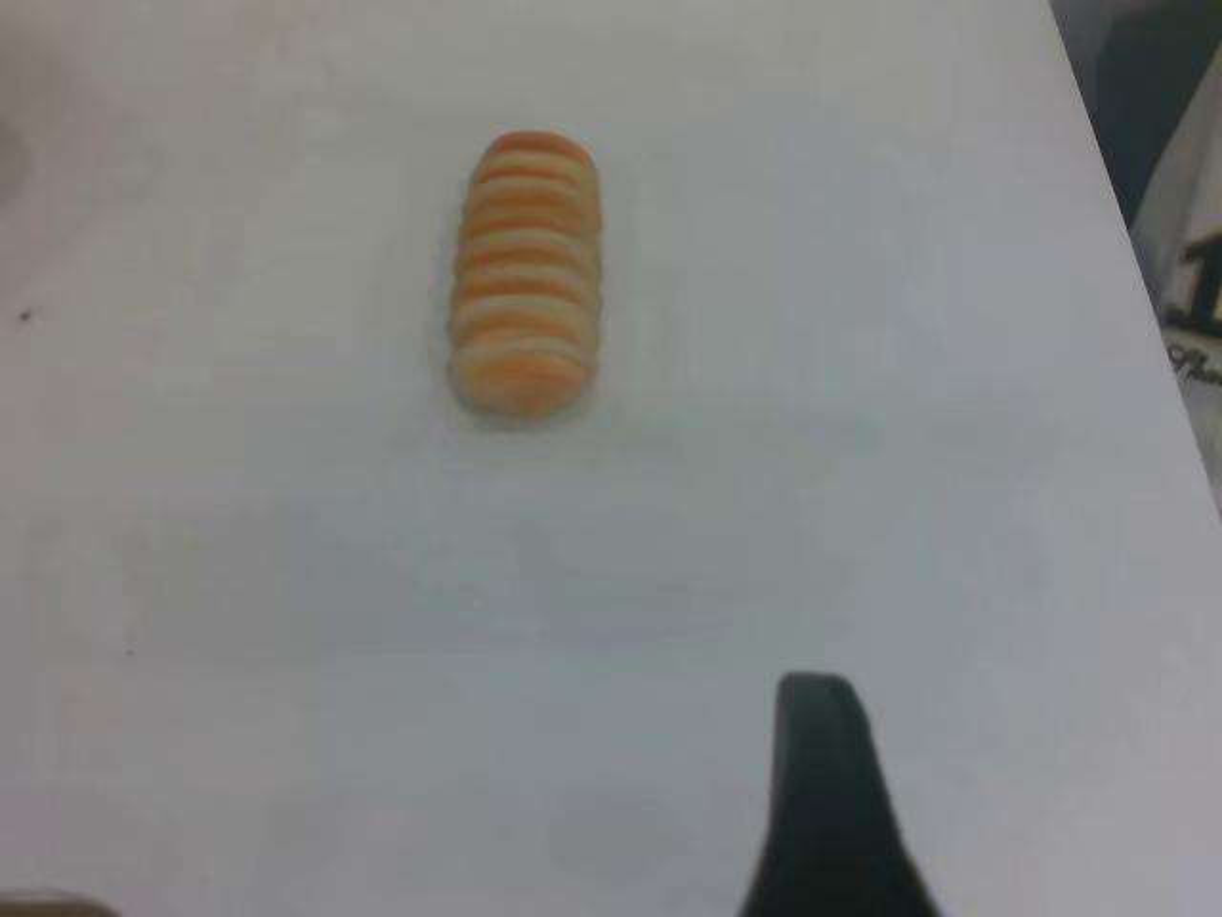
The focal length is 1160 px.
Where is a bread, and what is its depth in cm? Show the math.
Location: (526, 270)
Endpoints: (452, 272), (601, 278)
Apparent span = sqrt((601 - 452)**2 + (278 - 272)**2) = 149 px
True span ~ 6.4 cm
Depth = focal length * true span / apparent span = 1160 * 6.4 / 149 = 49.8 cm
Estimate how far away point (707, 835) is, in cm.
41.0
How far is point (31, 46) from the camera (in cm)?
59.7
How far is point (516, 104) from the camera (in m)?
0.592
